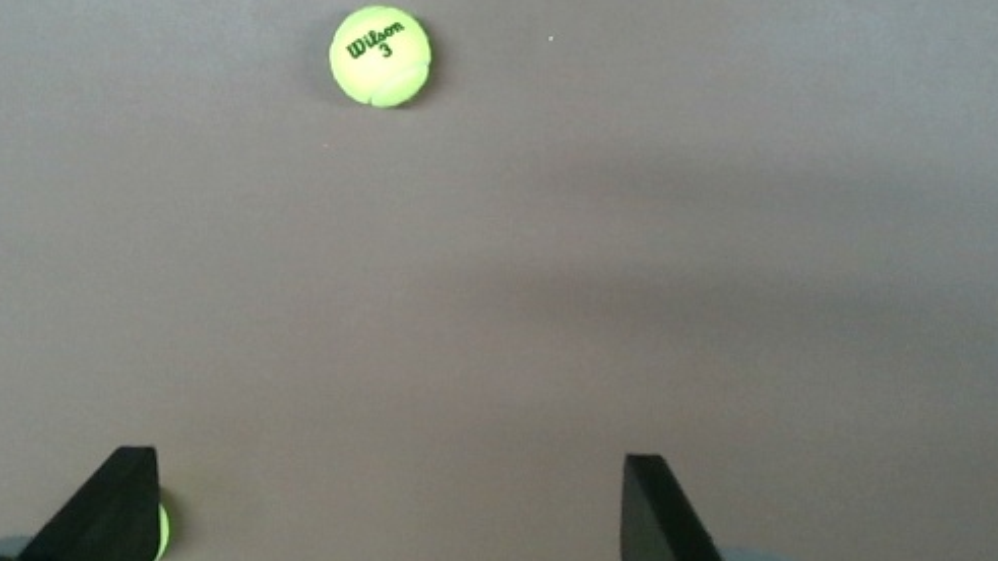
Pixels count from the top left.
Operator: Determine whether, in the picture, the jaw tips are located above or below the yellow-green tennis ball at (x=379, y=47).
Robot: below
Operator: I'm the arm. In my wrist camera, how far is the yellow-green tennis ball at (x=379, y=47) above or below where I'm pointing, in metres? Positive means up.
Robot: +0.130
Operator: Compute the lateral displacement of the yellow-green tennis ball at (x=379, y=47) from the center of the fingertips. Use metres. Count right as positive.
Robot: -0.031
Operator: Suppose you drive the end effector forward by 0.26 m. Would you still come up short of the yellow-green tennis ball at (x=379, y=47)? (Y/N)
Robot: Y
